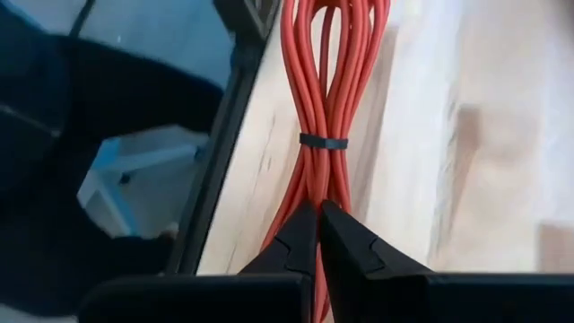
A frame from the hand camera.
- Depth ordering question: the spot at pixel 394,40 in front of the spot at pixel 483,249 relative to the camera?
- No
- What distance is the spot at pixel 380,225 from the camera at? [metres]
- 0.169 metres
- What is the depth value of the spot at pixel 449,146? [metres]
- 0.176 metres
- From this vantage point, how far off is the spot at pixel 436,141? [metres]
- 0.178 metres
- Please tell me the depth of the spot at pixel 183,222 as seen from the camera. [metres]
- 0.194 metres
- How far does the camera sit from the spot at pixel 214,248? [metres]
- 0.184 metres
